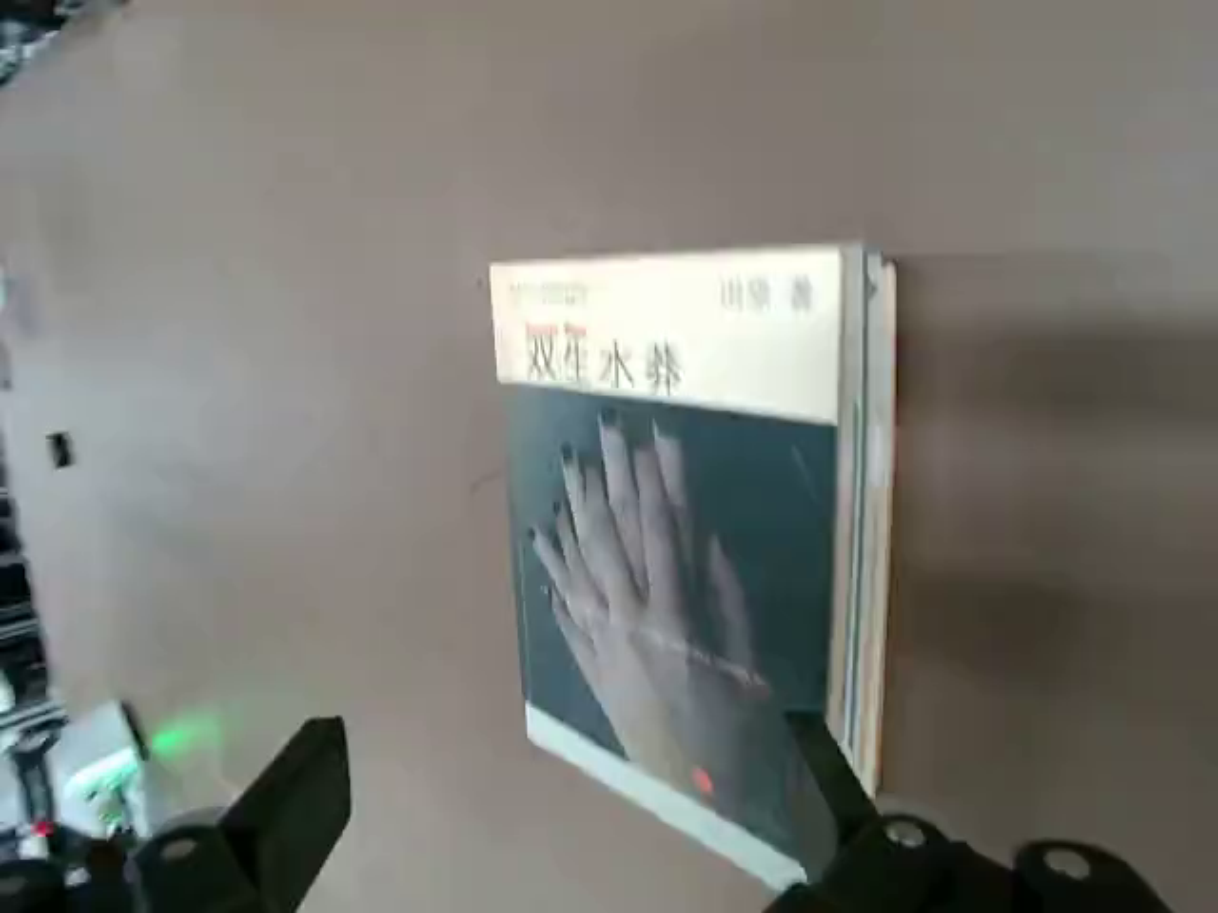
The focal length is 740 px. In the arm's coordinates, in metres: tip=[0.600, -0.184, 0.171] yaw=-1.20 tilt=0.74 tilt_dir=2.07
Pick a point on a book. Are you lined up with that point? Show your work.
Book: pixel (699, 398)
Spot straight below the gripper: (812, 579)
Error right in the image ≈ -0.045 m
Error up in the image ≈ 0.054 m
Image right, in the arm's axes = (cos(yaw), sin(yaw)) = (cos(-1.20), sin(-1.20)) = (0.362, -0.932)
Image up, in the arm's axes = (-sin(yaw), cos(yaw)) = (0.932, 0.362)
Move = error right · image right + error up · image up = -0.045 · (0.362, -0.932) + 0.054 · (0.932, 0.362) = (0.034, 0.061) m
New position = tip + move = (0.600, -0.184) + (0.034, 0.061) = (0.634, -0.123) m
Length of the move = √(0.034² + 0.061²) = 0.070 m
Lined up (within 0.02 m)? 0.070 ≥ 0.02, so no
